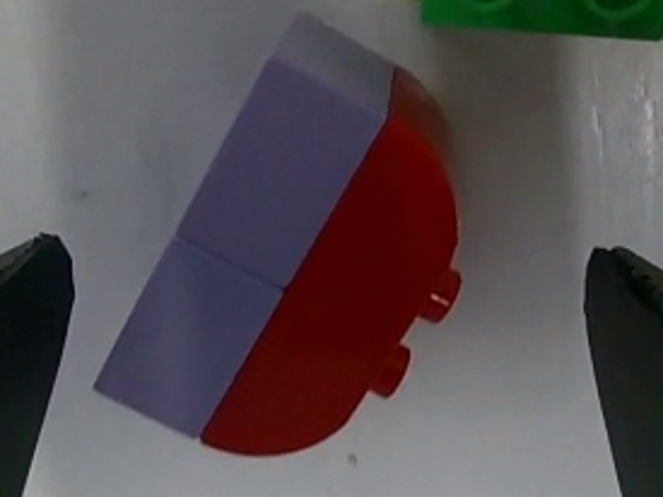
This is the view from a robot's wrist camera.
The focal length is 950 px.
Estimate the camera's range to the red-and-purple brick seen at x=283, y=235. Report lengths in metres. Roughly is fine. Approximately 0.14 metres.
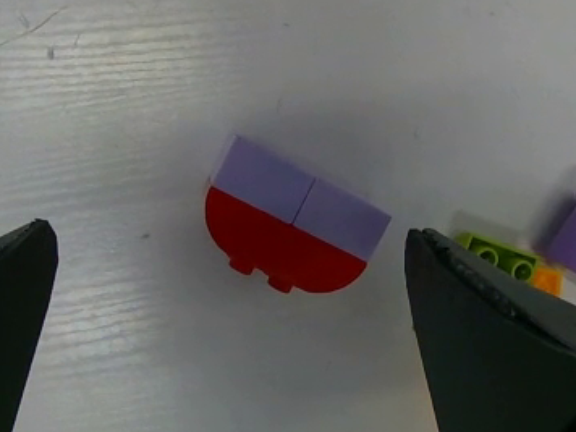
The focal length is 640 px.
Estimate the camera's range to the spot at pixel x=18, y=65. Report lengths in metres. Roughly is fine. Approximately 0.23 metres.
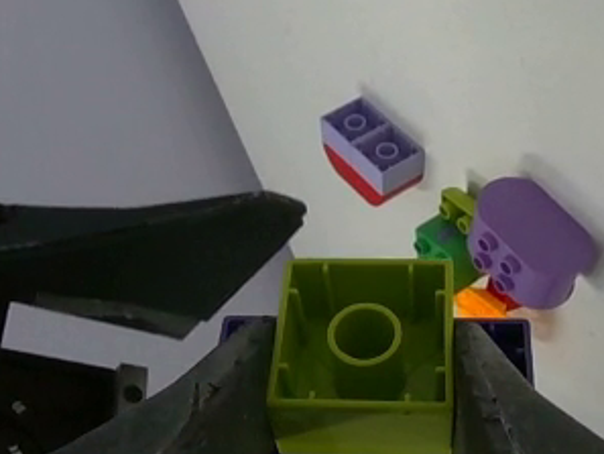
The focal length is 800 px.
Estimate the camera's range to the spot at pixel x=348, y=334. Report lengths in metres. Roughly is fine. Approximately 0.15 metres.
